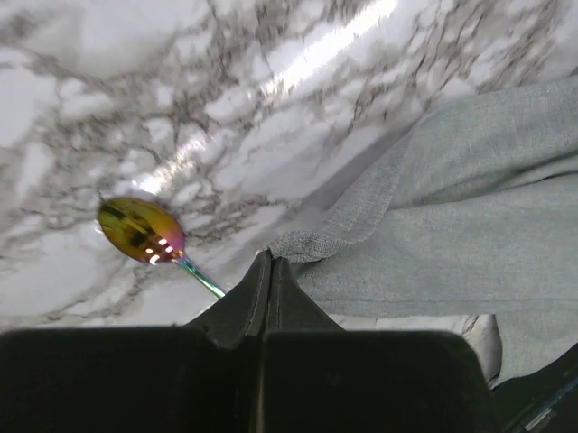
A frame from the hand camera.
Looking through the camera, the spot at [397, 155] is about 242 mm away.
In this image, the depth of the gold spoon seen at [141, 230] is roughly 236 mm.
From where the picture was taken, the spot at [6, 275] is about 251 mm away.
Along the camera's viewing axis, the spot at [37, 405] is 29 mm out.
